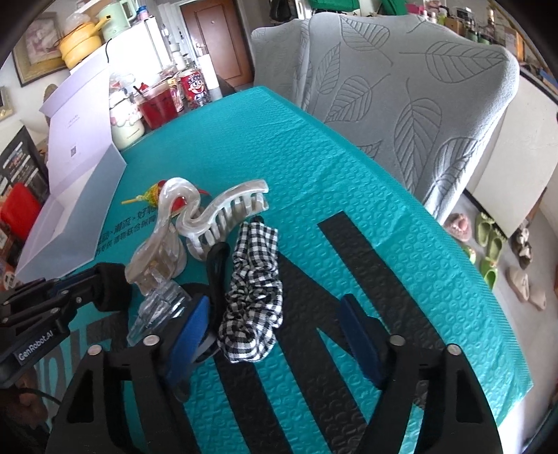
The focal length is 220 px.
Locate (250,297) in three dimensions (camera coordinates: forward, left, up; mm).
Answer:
(116, 13, -33)

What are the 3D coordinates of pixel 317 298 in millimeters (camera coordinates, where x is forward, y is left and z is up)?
(130, -28, -38)

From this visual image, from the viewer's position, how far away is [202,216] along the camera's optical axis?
0.14 meters

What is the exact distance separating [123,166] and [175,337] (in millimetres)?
379

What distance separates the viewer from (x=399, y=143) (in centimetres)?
27.2

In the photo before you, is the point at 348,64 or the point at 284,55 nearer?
the point at 348,64

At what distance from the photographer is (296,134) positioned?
0.772 ft

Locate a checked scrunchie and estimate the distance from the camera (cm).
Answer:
(255, 283), 12.2 cm

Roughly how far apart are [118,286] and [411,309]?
210 mm

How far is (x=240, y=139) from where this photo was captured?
26.1 centimetres

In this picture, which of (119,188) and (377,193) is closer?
(377,193)

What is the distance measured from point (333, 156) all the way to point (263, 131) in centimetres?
11.1

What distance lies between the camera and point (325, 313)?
123 millimetres

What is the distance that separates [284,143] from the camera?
0.23 meters

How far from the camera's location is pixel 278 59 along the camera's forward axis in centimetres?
57.4

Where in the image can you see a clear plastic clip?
(157, 307)

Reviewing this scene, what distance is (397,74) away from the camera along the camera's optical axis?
0.23 m

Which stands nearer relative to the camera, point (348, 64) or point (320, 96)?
point (348, 64)

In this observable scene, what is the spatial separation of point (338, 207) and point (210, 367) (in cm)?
15.1
